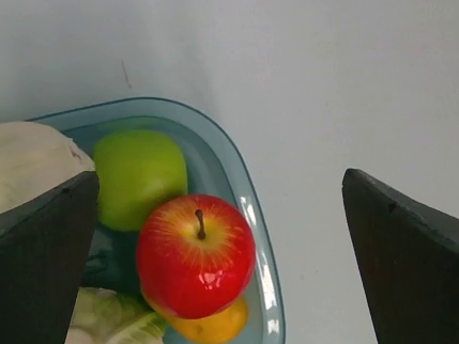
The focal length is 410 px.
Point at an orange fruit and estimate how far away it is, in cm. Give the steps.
Location: (212, 325)
Endpoints: (165, 320), (247, 321)
Size in pixels = √((247 - 165)² + (321 - 320)²) = 82 px
Physical size ≈ 6.2 cm
Distance from the camera = focal length · physical size / size in pixels = 410 · 6.2 / 82 = 31.0 cm
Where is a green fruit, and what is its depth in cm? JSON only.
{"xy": [139, 174], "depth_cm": 28.7}
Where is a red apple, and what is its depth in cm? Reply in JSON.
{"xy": [195, 254], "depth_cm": 24.8}
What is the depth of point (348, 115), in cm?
37.7
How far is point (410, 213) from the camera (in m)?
0.098
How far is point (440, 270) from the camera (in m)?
0.080
